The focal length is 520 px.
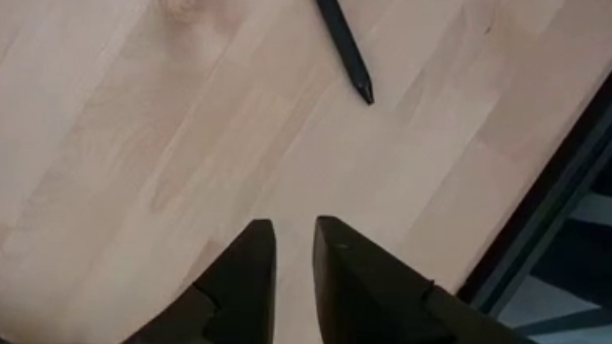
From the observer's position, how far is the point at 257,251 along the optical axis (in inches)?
3.42

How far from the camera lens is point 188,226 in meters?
0.28

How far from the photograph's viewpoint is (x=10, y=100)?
25.1cm

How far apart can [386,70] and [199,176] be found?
0.12 meters

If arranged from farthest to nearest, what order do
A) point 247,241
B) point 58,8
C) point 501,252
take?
point 501,252 → point 58,8 → point 247,241

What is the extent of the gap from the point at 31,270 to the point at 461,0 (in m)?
0.28

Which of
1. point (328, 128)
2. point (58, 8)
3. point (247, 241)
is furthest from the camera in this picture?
point (328, 128)

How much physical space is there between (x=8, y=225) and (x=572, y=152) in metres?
0.32

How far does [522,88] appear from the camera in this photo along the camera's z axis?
0.31 meters

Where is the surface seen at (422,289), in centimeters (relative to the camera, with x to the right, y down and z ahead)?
(1.5, 1.6, 7.5)

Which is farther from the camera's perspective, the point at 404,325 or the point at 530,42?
the point at 530,42

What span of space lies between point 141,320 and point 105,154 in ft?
0.32

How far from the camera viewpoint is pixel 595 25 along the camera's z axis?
0.31 meters

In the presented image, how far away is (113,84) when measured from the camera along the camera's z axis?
0.26 metres

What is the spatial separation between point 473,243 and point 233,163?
150mm

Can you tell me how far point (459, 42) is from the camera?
0.30 metres

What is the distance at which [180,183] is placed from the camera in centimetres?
27.9

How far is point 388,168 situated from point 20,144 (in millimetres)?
201

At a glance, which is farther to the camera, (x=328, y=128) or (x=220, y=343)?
(x=328, y=128)

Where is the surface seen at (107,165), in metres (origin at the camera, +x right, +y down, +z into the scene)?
(-0.106, -0.003, 0.268)

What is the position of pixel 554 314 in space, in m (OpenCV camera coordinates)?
(0.472, 0.273, 1.092)

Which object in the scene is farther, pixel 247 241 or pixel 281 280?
pixel 281 280

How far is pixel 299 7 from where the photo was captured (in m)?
0.27
